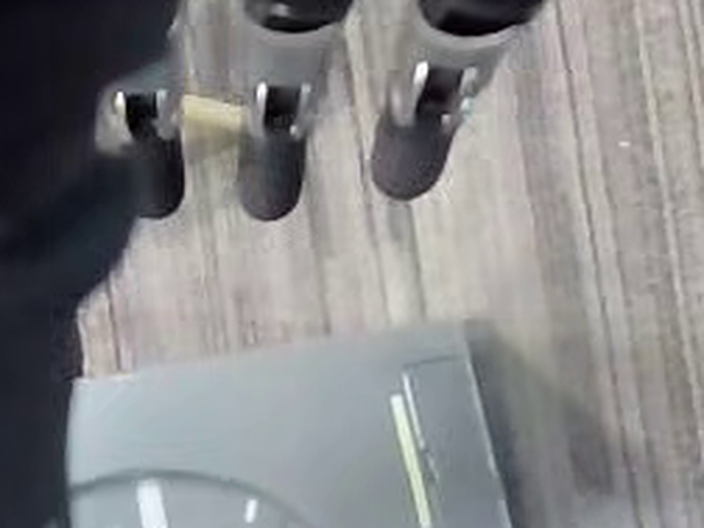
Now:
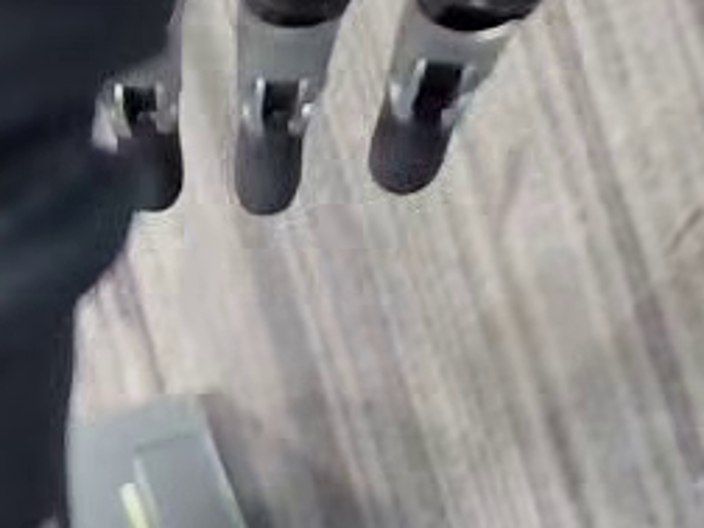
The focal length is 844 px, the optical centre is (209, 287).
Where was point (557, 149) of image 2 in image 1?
out of view
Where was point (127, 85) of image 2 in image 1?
on the gripper
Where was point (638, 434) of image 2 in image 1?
out of view
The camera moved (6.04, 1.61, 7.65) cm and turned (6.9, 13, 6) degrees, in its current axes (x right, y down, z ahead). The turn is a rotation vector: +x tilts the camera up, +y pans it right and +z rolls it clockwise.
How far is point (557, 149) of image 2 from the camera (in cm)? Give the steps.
Match in image 1: out of view, so can't triangulate
Depth by eye ≈ 52.5 cm
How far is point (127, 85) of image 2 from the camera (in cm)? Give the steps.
Match in image 1: it moves with the camera, so can't triangulate
Depth by eye ≈ 13.2 cm
